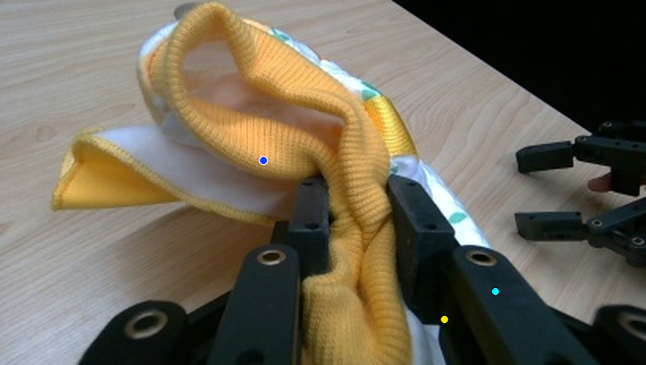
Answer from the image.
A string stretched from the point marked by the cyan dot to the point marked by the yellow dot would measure 0.019 m.
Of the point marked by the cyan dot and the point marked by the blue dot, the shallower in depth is the point marked by the cyan dot.
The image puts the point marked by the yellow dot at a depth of 0.075 m.
